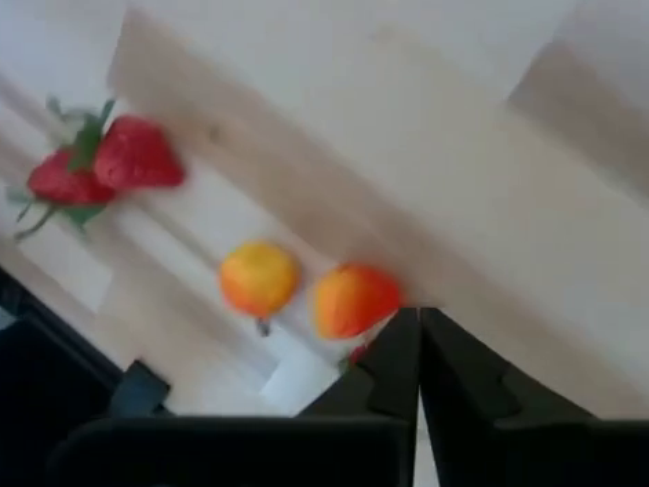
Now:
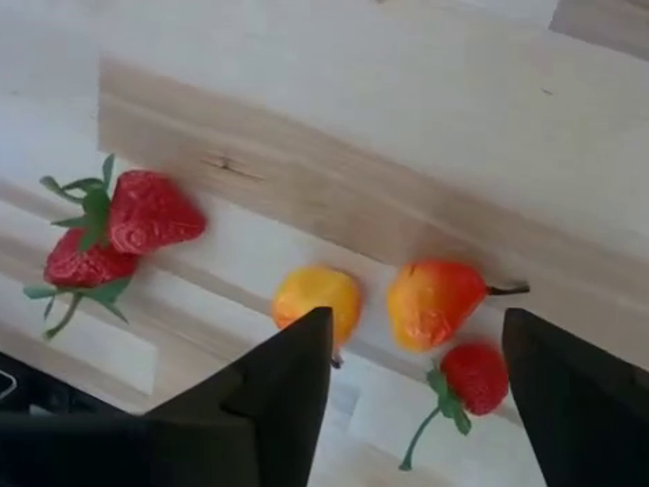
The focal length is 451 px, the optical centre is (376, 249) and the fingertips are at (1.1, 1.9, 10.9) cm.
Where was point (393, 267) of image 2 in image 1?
[331, 260]
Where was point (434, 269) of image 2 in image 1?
[360, 275]
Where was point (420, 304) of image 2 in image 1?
[340, 300]
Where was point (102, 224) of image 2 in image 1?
[90, 154]
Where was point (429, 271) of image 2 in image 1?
[355, 275]
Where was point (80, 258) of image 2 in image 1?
[63, 177]
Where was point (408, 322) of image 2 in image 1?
[327, 312]
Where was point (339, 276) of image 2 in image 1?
[284, 256]
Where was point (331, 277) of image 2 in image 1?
[277, 255]
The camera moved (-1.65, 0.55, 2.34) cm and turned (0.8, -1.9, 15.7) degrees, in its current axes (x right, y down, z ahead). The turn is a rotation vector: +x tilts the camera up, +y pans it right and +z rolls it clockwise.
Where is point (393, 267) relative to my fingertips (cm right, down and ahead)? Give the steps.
In image 1: (331, 260)
Lens distortion: small
Corrected for the turn = (331, 260) rotated by (-0.8, 1.9, -15.7) degrees = (351, 276)
Disparity in x = 351 - 393 = -42 px
Pixels from centre = 351 - 376 = -25 px
Depth = (focal length * move right - pixels from centre * move ahead) / disparity = (451 * (-1.65) - (-25) * 2.34) / (-42) = (-744.15 - (-58.5)) / (-42) = -685.65 / (-42) = 16.3 cm
Right of the camera = (x - centre x) * depth / focal length = (393 - 376) * 16.3 / 451 = 0.6 cm
Down from the camera = (y - centre y) * depth / focal length = (267 - 249) * 16.3 / 451 = 0.7 cm
Offset = (right, down, depth) - fingertips = (0.6, 0.7, 16.3) - (1.1, 1.9, 10.9) = (-0.5, -1.2, 5.4) cm
If I closed now, would that point be between the fingertips? no
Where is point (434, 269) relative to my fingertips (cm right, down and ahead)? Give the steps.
In image 1: (360, 275)
Lens distortion: small
Corrected for the turn = (360, 275) rotated by (-0.8, 1.9, -15.7) degrees = (383, 283)
Disparity in x = 383 - 434 = -51 px
Pixels from centre = 383 - 376 = 7 px
Depth = (focal length * move right - pixels from centre * move ahead) / disparity = (451 * (-1.65) - 7 * 2.34) / (-51) = (-744.15 - 16.38) / (-51) = -760.53 / (-51) = 14.9 cm
Right of the camera = (x - centre x) * depth / focal length = (434 - 376) * 14.9 / 451 = 1.9 cm
Down from the camera = (y - centre y) * depth / focal length = (269 - 249) * 14.9 / 451 = 0.7 cm
Offset = (right, down, depth) - fingertips = (1.9, 0.7, 14.9) - (1.1, 1.9, 10.9) = (0.8, -1.2, 4.0) cm
If I closed now, would that point be between the fingertips? no
